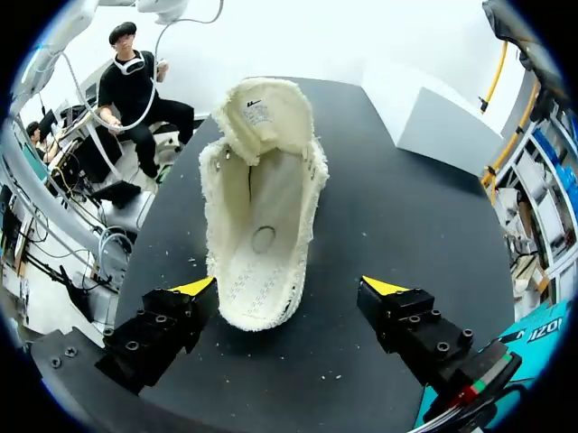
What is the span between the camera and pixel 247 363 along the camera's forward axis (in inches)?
5.32

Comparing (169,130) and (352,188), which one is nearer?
(352,188)

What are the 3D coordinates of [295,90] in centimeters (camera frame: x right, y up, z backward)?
(0.5, 9.2, -12.2)

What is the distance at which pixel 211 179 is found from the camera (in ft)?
0.455

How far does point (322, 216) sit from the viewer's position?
0.738 ft

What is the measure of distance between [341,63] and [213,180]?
4.867ft

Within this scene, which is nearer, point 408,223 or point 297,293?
point 297,293

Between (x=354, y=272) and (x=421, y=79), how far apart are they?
0.326 m

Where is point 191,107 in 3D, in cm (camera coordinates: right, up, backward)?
(-71.3, 78.1, -111.4)

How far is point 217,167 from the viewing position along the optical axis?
0.144 metres

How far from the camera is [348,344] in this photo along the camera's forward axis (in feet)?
0.483

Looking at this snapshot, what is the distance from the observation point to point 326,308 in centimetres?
16.7

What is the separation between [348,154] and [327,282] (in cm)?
20.7

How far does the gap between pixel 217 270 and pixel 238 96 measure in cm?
14.6

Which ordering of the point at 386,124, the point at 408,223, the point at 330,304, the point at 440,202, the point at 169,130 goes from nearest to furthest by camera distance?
the point at 330,304
the point at 408,223
the point at 440,202
the point at 386,124
the point at 169,130

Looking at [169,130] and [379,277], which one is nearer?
[379,277]

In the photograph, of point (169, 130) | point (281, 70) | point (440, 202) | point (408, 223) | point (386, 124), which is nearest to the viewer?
point (408, 223)

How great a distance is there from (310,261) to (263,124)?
0.147 metres

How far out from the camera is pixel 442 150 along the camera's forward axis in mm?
288

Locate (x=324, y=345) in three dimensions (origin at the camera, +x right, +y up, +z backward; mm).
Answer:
(34, -125, -148)

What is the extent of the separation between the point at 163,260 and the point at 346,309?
8.26 inches

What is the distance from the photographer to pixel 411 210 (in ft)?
0.771

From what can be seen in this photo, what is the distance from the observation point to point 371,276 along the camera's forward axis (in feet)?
0.608
